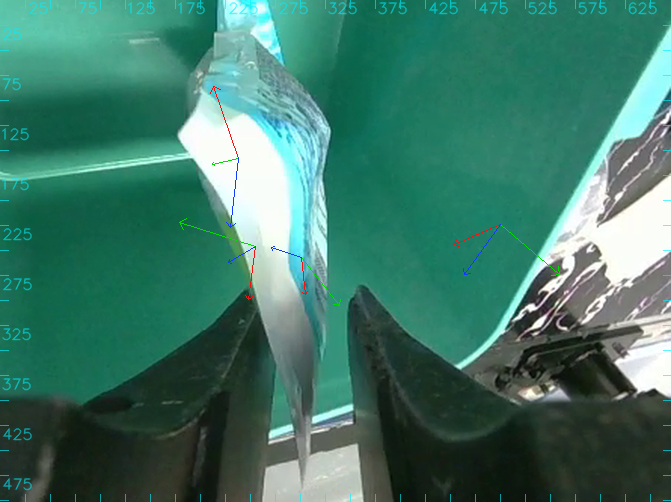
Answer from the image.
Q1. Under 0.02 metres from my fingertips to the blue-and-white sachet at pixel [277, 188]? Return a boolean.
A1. False

